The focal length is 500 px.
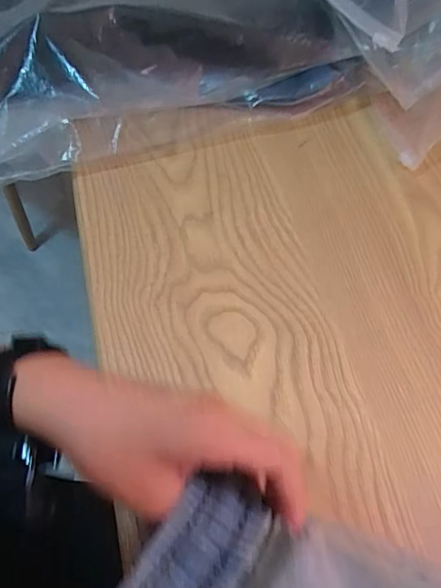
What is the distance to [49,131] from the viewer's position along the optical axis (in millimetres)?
394

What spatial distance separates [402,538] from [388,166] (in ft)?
0.955

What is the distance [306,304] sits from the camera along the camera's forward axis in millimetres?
379

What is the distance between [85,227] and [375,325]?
0.234 m

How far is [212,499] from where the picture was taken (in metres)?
0.251

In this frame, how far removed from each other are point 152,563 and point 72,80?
33.9 cm

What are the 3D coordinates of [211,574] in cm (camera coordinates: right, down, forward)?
(-0.5, 13.1, 23.6)

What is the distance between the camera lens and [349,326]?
1.223 feet

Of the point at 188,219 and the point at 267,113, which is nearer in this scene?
the point at 188,219

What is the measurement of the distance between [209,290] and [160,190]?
105mm

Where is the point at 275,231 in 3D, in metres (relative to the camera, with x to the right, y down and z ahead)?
(0.043, -0.050, 0.407)

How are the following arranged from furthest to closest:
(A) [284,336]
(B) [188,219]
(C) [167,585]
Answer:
(B) [188,219] → (A) [284,336] → (C) [167,585]

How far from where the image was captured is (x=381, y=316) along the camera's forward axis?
0.380m

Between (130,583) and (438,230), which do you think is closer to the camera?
(130,583)

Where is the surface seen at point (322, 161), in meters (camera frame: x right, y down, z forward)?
(0.087, -0.116, 0.452)

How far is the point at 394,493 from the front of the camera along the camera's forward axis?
32.1cm

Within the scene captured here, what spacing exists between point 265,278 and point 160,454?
179mm

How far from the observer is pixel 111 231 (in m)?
0.397

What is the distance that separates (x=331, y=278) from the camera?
392 millimetres

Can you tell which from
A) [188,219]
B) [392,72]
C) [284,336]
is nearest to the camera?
[284,336]

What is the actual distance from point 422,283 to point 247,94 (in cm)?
21.7

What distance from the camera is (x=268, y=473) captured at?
0.250 m

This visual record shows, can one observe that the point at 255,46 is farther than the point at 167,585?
Yes
